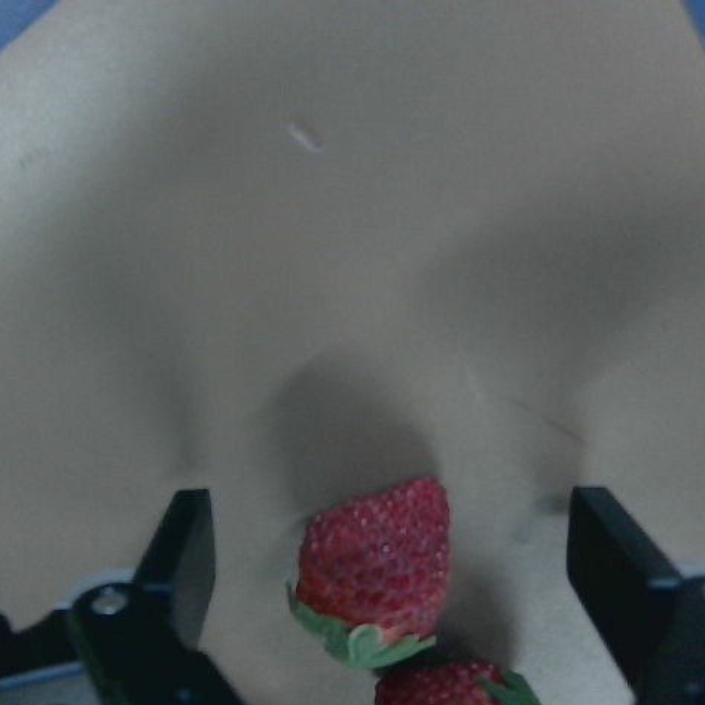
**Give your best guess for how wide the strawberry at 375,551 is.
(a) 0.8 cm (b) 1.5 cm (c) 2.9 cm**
c

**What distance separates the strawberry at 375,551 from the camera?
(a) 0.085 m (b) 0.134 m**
b

